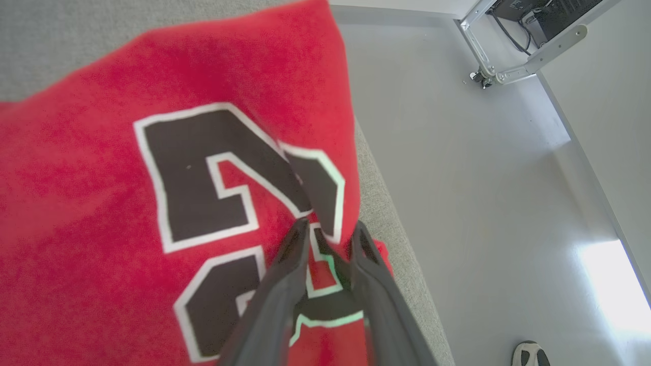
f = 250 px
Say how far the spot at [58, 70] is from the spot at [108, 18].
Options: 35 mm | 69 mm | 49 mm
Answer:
49 mm
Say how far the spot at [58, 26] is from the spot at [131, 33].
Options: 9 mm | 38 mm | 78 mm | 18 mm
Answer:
38 mm
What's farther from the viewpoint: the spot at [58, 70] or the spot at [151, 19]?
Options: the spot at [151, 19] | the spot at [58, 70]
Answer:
the spot at [151, 19]
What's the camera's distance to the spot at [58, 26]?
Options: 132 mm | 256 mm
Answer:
132 mm
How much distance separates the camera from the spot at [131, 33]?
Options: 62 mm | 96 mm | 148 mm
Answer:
148 mm
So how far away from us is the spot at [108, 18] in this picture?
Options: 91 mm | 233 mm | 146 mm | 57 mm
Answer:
146 mm
